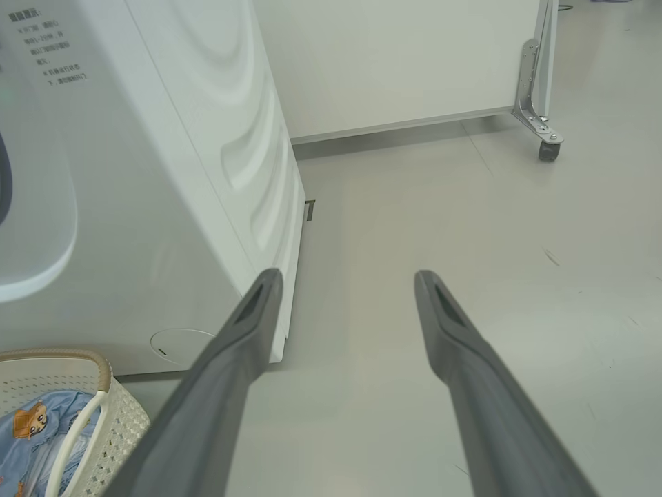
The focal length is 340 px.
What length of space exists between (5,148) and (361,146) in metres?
0.85

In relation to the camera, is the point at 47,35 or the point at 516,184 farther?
the point at 516,184

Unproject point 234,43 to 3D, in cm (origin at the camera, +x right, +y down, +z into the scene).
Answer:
(-13.4, -28.1, 45.3)

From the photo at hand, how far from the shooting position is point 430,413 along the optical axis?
1.477 ft

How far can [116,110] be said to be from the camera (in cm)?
24.5

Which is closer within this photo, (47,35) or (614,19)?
(47,35)

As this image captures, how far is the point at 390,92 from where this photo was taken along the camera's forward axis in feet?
2.77

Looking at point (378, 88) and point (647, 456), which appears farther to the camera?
point (378, 88)

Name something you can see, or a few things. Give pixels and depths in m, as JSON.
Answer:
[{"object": "white panel", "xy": [390, 62], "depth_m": 0.797}, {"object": "caster", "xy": [548, 148], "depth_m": 0.803}]

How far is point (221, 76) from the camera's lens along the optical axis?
0.40m

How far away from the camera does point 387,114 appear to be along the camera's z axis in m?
0.88

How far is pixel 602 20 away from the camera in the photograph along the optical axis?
1636 millimetres

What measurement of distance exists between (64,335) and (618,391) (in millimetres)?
743

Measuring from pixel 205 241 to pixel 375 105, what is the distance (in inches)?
26.82

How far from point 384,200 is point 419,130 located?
36.9cm

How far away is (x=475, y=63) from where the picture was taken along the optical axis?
0.81 meters

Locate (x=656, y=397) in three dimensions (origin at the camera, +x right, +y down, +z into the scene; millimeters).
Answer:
(421, 193, 418)

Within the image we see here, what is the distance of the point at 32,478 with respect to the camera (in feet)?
1.36
